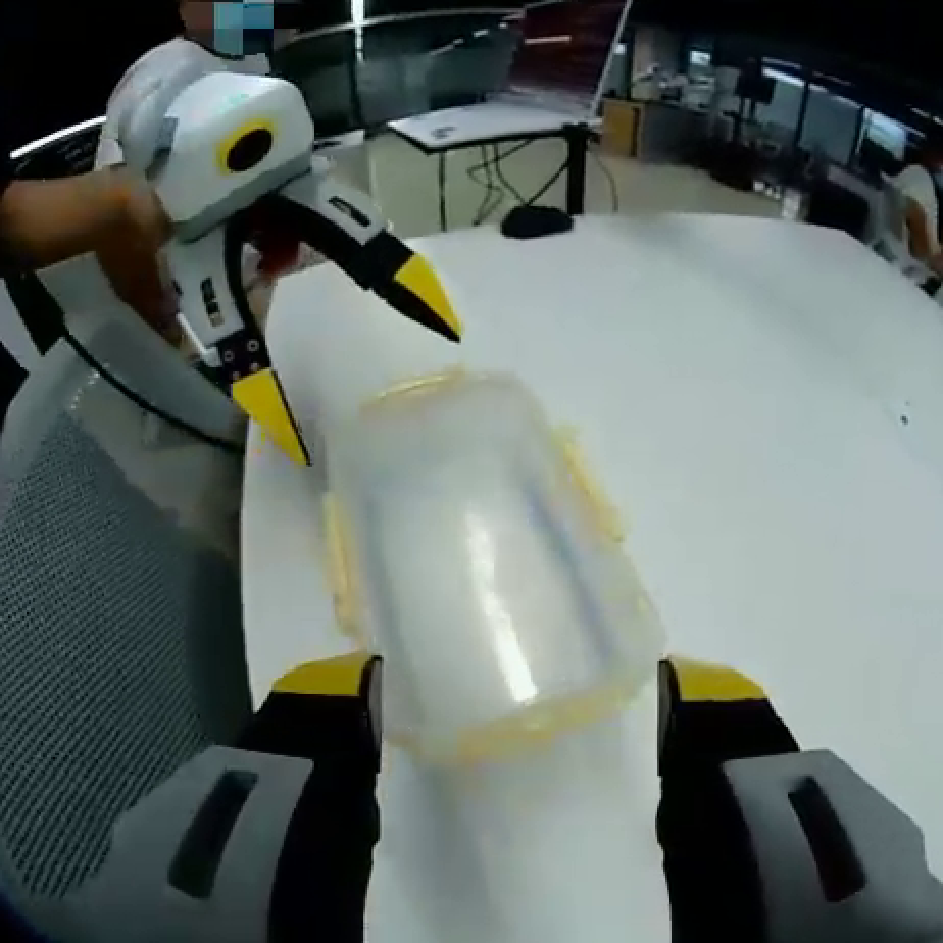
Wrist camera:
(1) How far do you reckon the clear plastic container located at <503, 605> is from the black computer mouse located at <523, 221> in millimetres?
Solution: 484 mm
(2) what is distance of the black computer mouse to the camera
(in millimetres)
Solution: 497 mm
